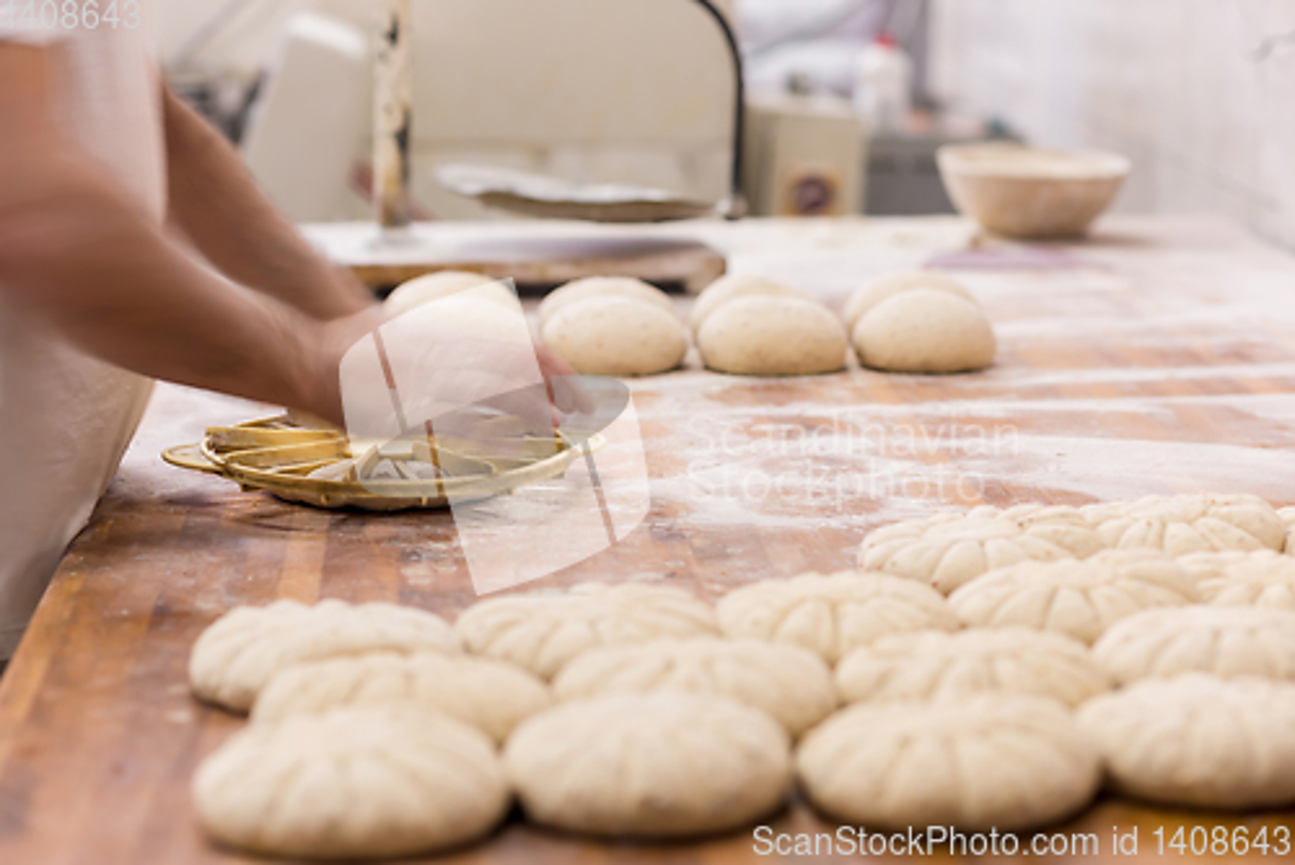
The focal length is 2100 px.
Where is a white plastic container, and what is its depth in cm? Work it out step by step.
Pixel: (884, 86)
Opposite edges: (881, 34), (884, 130)
Size in the image = √((884 - 881)² + (130 - 34)²) = 96 px
Actual size ≈ 17.2 cm
Distance = focal length · actual size / size in the image = 2100 · 17.2 / 96 = 376.2 cm
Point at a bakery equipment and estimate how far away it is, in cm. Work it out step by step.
Pixel: (371, 464)
Opposite edges: (164, 459), (589, 454)
Size in the image = √((589 - 164)² + (459 - 454)²) = 425 px
Actual size ≈ 31.4 cm
Distance = focal length · actual size / size in the image = 2100 · 31.4 / 425 = 155.2 cm
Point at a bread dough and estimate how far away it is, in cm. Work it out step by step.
Pixel: (410, 685)
Opposite edges: (265, 687), (547, 692)
Size in the image = √((547 - 265)² + (692 - 687)²) = 282 px
Actual size ≈ 16.4 cm
Distance = focal length · actual size / size in the image = 2100 · 16.4 / 282 = 122.1 cm
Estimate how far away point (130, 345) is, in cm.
134.8
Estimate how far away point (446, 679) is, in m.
1.223
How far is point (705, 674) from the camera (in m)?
1.224
